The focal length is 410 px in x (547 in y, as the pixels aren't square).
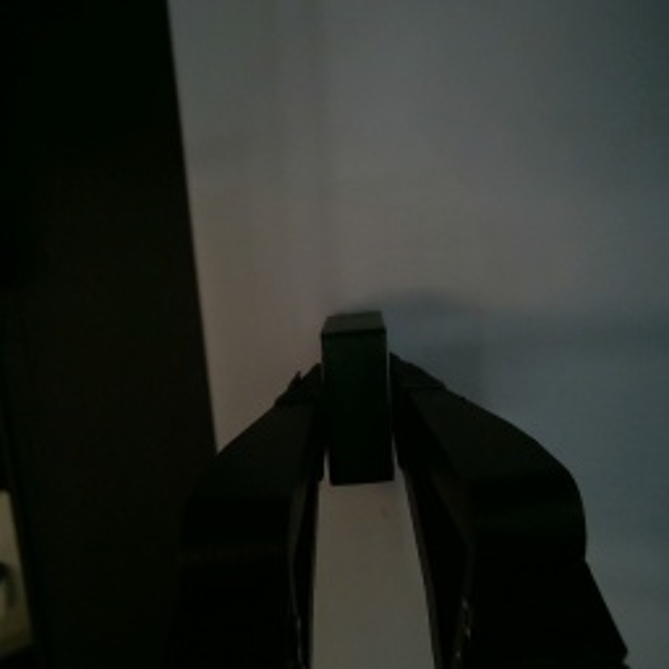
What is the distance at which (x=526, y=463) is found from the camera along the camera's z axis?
79 mm

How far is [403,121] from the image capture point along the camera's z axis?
0.159 meters

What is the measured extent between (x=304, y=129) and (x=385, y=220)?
0.043 m

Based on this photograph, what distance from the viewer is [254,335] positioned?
6.90 inches

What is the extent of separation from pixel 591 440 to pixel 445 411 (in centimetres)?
10.1

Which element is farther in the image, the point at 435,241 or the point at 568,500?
the point at 435,241

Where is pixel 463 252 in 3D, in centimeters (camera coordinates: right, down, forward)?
(5.1, -2.5, 16.3)

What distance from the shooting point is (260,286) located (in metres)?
0.172

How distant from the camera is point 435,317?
0.168 meters

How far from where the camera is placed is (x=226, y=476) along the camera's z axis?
0.265ft

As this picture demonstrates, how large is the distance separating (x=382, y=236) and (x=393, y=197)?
0.012 metres

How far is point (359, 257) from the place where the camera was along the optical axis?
16.9 cm

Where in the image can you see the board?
[442,186]

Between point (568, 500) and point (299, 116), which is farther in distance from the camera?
point (299, 116)

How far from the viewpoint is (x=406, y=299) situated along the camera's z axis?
16.8cm

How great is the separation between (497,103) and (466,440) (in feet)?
0.355

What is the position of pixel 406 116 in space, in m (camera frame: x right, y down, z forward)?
(0.027, -0.064, 0.159)

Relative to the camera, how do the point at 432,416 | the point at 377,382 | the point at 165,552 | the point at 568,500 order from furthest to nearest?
the point at 165,552, the point at 377,382, the point at 432,416, the point at 568,500
